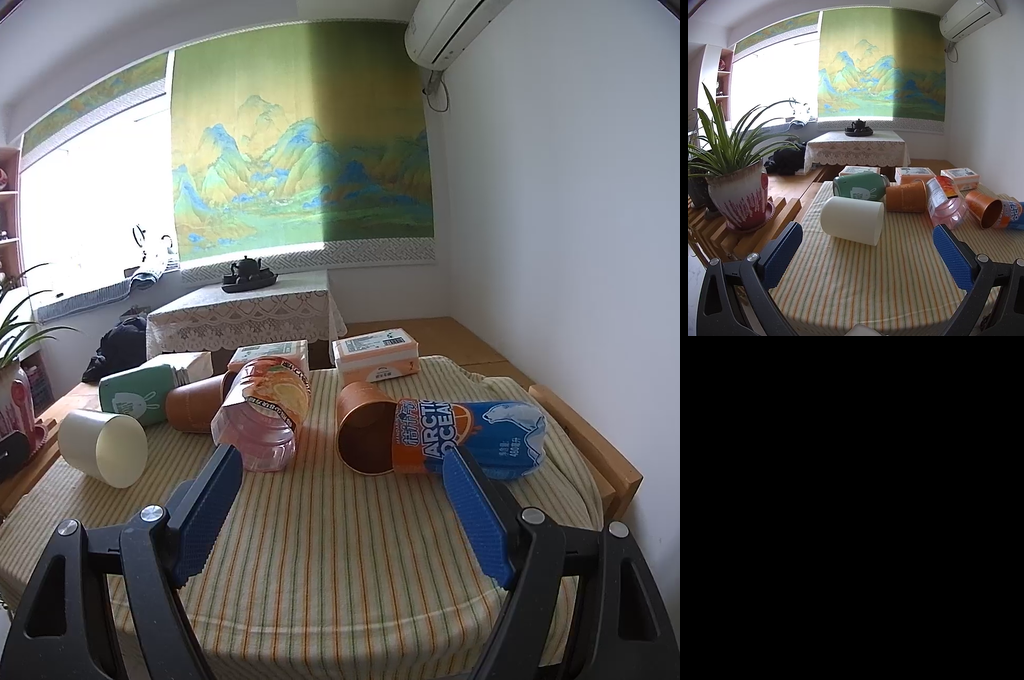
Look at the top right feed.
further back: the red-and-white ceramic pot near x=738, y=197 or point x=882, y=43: point x=882, y=43
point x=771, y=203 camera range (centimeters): 38.4
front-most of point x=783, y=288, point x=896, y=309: point x=896, y=309
